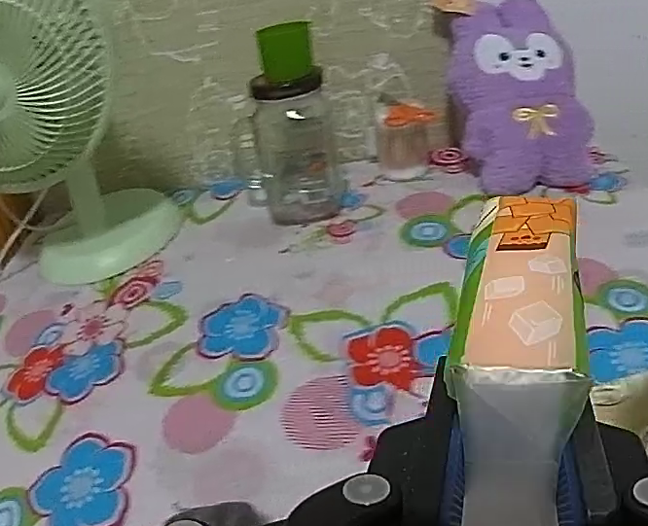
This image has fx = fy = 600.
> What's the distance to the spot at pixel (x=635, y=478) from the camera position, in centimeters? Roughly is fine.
7
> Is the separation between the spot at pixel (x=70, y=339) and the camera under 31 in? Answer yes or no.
Yes
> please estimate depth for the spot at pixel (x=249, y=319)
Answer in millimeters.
481
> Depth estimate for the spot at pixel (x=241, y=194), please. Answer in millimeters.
684
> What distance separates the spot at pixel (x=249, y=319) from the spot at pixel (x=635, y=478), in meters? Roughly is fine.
0.42
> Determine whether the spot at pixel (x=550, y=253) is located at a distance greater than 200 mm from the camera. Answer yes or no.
No
